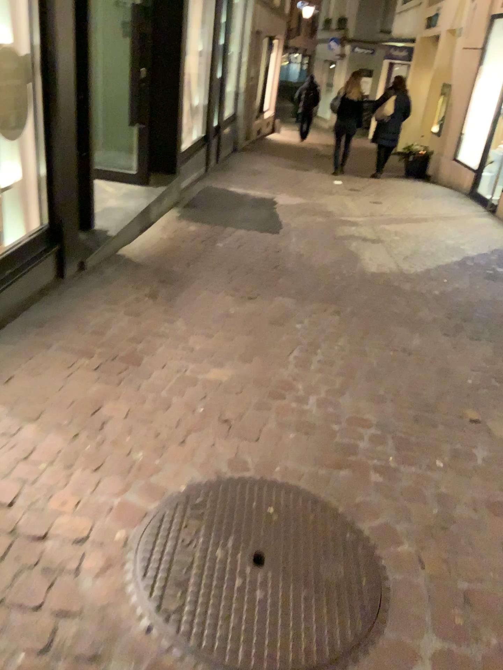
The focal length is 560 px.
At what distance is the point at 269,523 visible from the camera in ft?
5.69

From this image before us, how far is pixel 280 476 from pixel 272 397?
544mm

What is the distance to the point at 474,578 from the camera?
1627 mm

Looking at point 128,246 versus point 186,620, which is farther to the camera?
point 128,246

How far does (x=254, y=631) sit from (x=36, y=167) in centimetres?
253

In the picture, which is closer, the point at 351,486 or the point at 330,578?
the point at 330,578

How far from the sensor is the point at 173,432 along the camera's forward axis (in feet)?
6.93

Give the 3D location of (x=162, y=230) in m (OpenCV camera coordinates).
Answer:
(-0.75, -0.83, 4.77)

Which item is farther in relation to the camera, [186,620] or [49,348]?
[49,348]

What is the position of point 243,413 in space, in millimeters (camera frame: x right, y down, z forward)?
(-28, 353, 2297)

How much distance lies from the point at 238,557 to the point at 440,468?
938 millimetres

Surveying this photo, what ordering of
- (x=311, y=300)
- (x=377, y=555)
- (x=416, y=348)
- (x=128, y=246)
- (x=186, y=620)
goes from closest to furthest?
1. (x=186, y=620)
2. (x=377, y=555)
3. (x=416, y=348)
4. (x=311, y=300)
5. (x=128, y=246)

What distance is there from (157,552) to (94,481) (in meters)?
0.36

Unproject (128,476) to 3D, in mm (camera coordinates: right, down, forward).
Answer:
(-403, 490, 1841)

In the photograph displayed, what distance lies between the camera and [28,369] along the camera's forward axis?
2.38 meters

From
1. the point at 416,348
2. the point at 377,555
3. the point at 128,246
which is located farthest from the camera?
the point at 128,246

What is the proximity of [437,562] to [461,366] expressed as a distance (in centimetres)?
159

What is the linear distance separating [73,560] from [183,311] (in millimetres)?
1869

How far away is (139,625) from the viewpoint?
134cm

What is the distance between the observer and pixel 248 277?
156 inches

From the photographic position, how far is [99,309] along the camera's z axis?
3.07 metres

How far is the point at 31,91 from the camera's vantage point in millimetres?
2816

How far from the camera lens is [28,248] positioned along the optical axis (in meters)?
2.92
